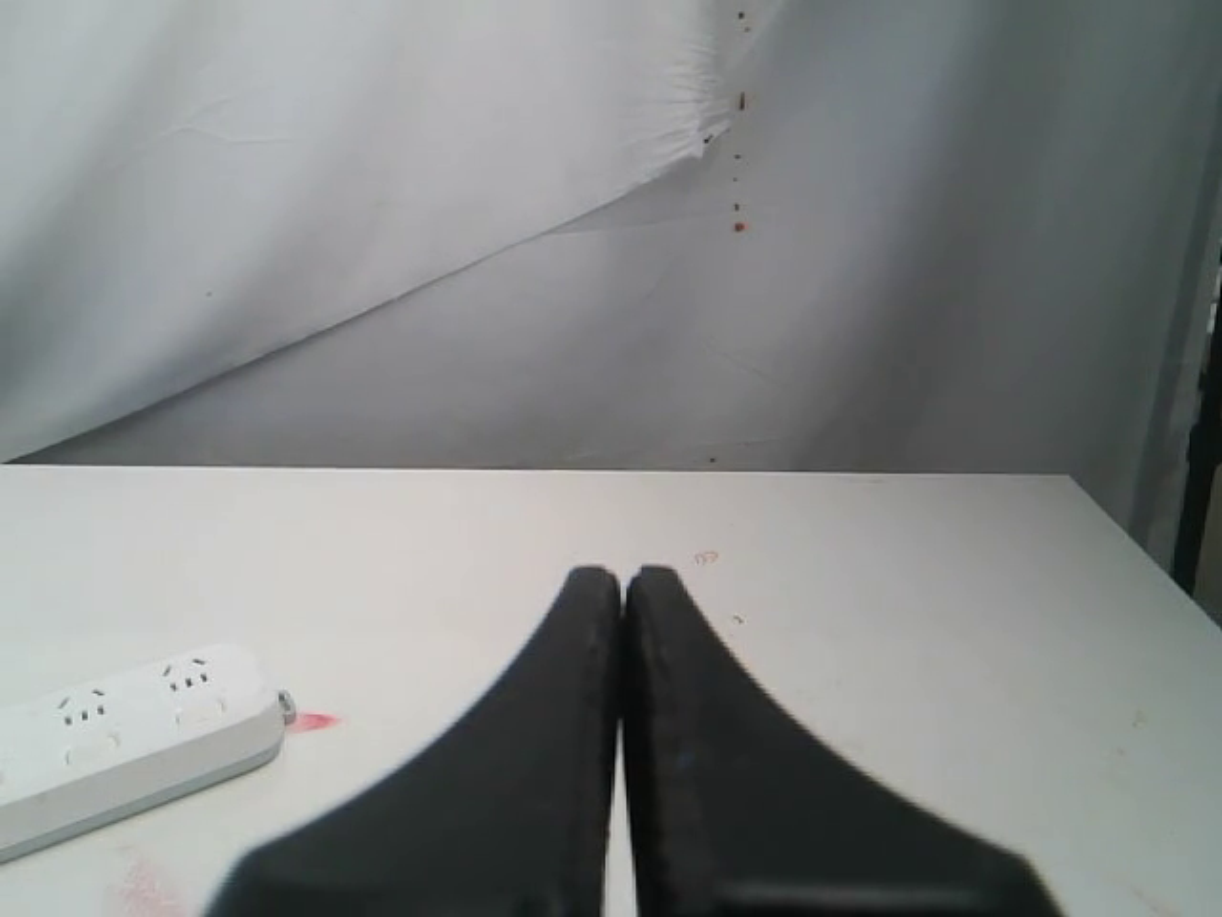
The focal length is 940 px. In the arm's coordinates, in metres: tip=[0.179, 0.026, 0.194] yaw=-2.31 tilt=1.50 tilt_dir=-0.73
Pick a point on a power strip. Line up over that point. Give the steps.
Power strip: at (96, 753)
Where the gripper would land: below the picture
Error right in the picture ≈ -0.209 m
Error up in the picture ≈ 0.203 m
Picture right, in the arm's axes = (cos(yaw), sin(yaw)) = (cos(-2.31), sin(-2.31)) = (-0.674, -0.739)
Picture up, in the arm's axes = (-sin(yaw), cos(yaw)) = (0.739, -0.674)
Move = error right × picture right + error up × picture up = -0.209 × (-0.674, -0.739) + 0.203 × (0.739, -0.674) = (0.291, 0.018) m
New position = tip + move = (0.179, 0.026) + (0.291, 0.018) = (0.470, 0.044) m
Distance to move = √(0.291² + 0.018²) = 0.292 m
Lined up before the move (within 0.02 m)? 0.292 ≥ 0.02, so no
